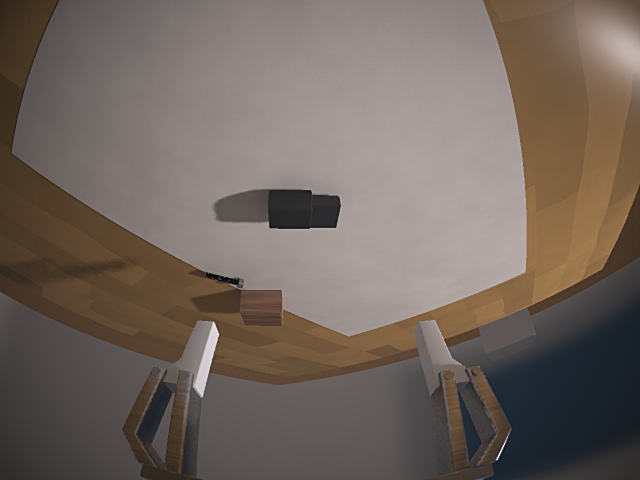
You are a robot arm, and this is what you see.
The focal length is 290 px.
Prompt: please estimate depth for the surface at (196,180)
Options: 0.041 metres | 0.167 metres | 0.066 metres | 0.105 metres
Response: 0.167 metres

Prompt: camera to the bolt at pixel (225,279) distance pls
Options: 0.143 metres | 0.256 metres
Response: 0.256 metres

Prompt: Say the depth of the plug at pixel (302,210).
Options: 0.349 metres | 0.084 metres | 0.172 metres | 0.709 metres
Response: 0.172 metres

